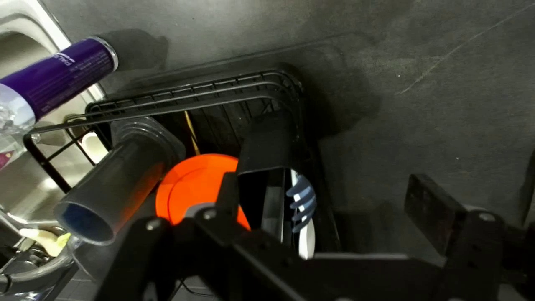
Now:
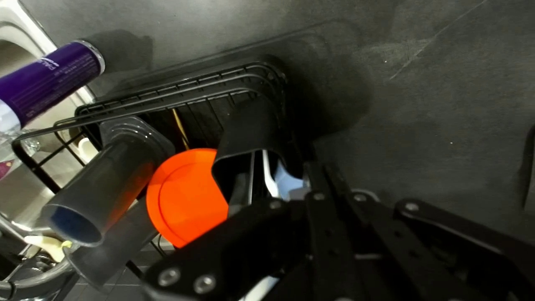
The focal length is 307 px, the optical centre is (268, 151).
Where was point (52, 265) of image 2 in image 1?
[46, 259]
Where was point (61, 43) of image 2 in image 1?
[75, 38]
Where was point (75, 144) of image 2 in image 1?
[80, 139]
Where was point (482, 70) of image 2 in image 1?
[492, 89]
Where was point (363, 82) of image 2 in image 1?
[375, 94]
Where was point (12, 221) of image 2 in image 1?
[8, 213]
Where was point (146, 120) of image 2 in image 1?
[159, 120]
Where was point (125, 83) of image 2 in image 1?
[137, 82]
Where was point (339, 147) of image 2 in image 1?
[346, 156]
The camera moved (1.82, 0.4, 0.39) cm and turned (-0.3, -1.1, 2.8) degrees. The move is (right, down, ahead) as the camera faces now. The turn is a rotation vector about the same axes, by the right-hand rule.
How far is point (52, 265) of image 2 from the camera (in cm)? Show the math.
In image 1: (46, 259)
Lens distortion: small
With the camera's turn undone = (46, 259) rotated by (0.3, 1.1, -2.8) degrees = (61, 266)
Parallax in x = 61 - 52 = 9 px, too small to triangulate
Depth by eye ≈ 73.7 cm
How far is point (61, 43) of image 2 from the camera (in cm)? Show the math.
In image 1: (75, 38)
Lens distortion: small
With the camera's turn undone = (75, 38) rotated by (0.3, 1.1, -2.8) degrees = (78, 47)
Parallax in x = 78 - 61 = 17 px
Pixels from centre = 78 - 268 = -190 px
Depth = (focal length * move right - pixels from centre * move ahead) / parallax = (307 * 1.82 - (-190) * 0.39) / 17 = (558.74 - (-74.1)) / 17 = 632.84 / 17 = 37.2 cm
